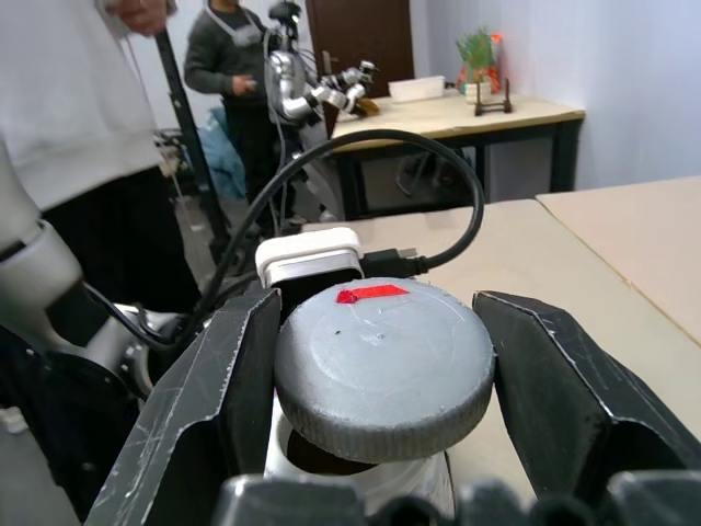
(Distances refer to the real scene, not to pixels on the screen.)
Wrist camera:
Any idea how far point <147, 462> is from point <245, 458>? No need to be exact.
17 millimeters
Check whether the distance from the camera to point <147, 462> is below 30 millimeters.
A: Yes
B: No
B: No
I need to know: is point <39, 339> nearer the camera than point <392, 366> is?
A: No
B: Yes
A: No
